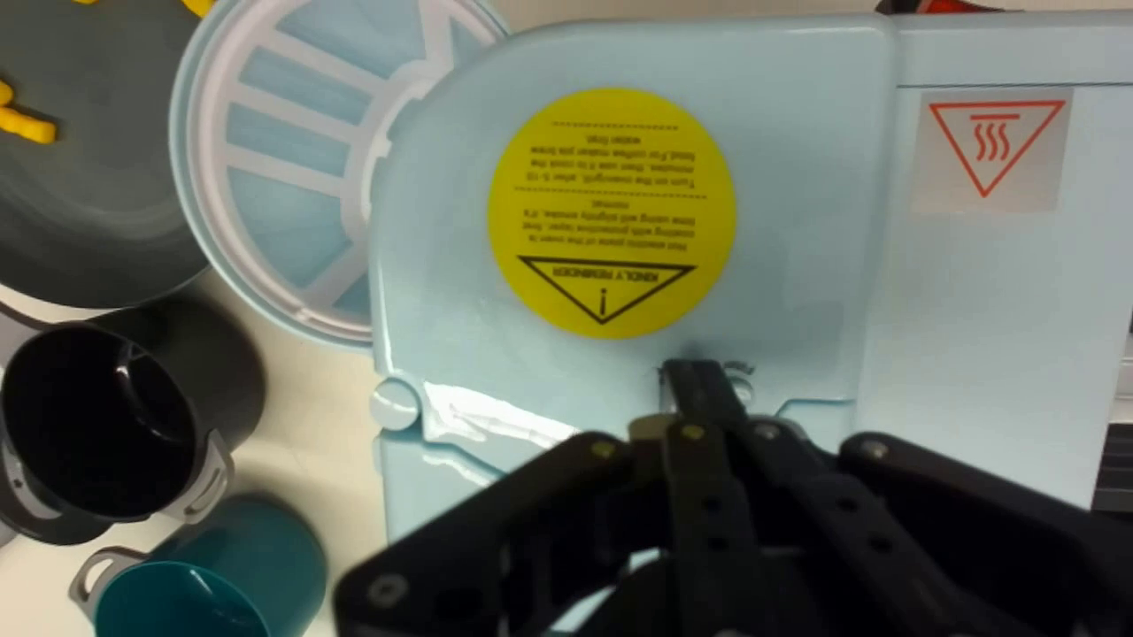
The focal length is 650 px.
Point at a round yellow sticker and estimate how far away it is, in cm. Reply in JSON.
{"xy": [612, 202], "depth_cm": 17.1}
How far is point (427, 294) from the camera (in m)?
0.183
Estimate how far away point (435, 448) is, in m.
0.196
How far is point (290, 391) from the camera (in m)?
0.431
